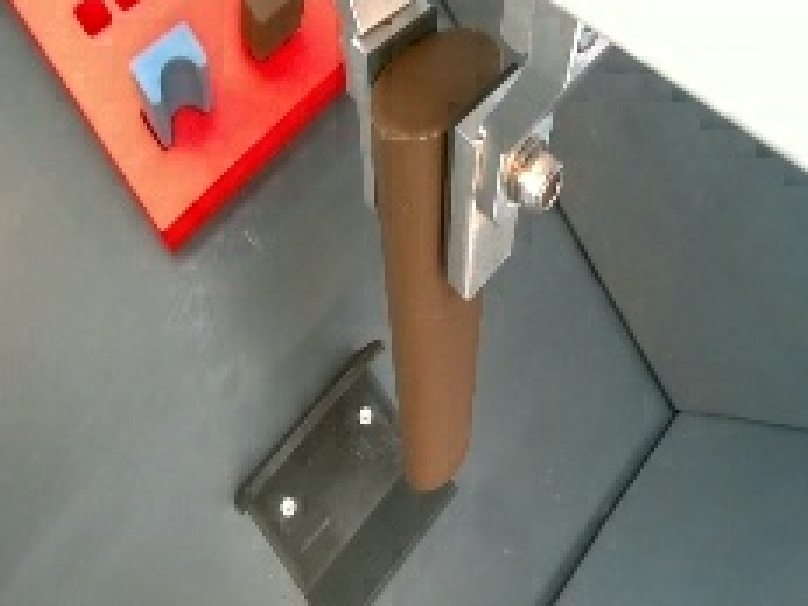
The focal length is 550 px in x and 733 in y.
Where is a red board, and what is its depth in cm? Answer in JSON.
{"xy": [113, 96], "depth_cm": 35.1}
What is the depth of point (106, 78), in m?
0.351
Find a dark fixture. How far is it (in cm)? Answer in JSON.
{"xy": [337, 495], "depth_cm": 41.0}
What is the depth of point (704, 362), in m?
0.483
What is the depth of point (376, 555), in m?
0.396
